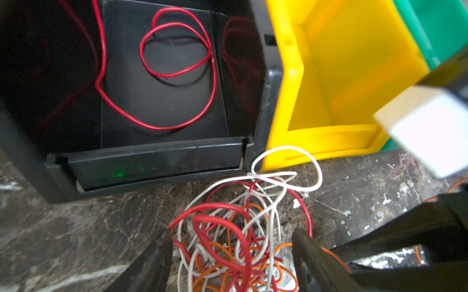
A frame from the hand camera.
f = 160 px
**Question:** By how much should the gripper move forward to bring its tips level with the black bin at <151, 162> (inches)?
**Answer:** roughly 0.6 inches

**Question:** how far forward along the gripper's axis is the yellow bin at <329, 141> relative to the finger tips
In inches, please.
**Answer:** roughly 2.0 inches

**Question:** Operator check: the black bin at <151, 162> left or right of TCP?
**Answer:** left

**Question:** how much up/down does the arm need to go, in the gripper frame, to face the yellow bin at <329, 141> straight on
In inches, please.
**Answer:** up by 1.3 inches

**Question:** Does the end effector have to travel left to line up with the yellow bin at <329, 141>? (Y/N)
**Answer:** N

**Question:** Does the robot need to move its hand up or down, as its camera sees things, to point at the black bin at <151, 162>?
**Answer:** up

